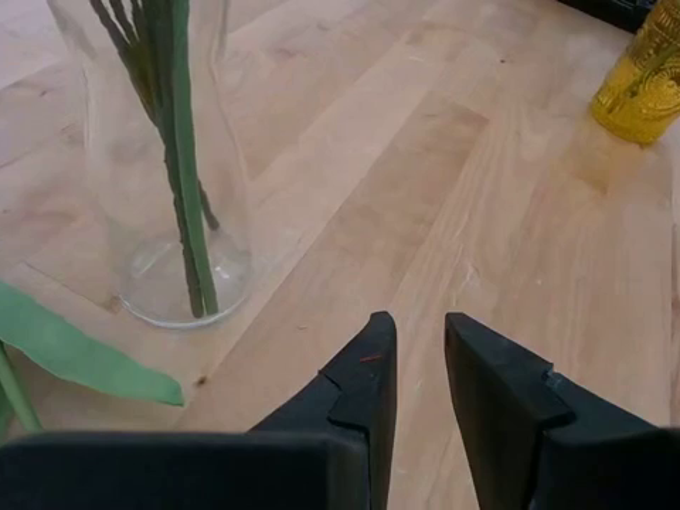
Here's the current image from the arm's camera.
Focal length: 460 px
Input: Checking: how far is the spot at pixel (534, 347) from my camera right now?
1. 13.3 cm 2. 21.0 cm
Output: 2
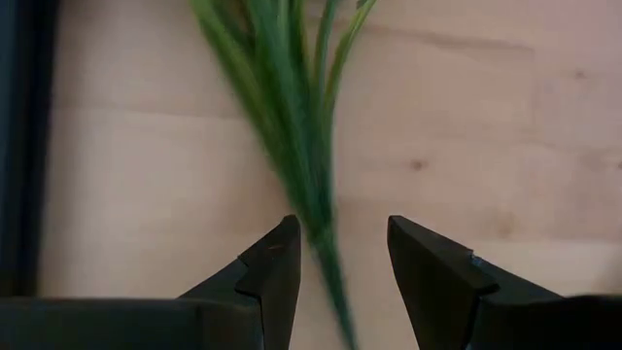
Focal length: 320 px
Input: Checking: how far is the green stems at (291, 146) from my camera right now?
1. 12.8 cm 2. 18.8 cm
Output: 1
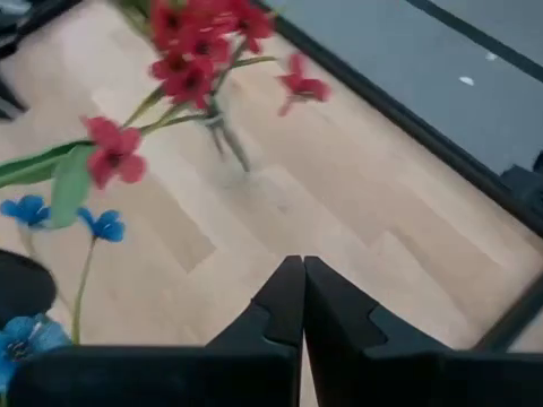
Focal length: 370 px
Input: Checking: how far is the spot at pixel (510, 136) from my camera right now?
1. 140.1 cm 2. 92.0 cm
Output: 1
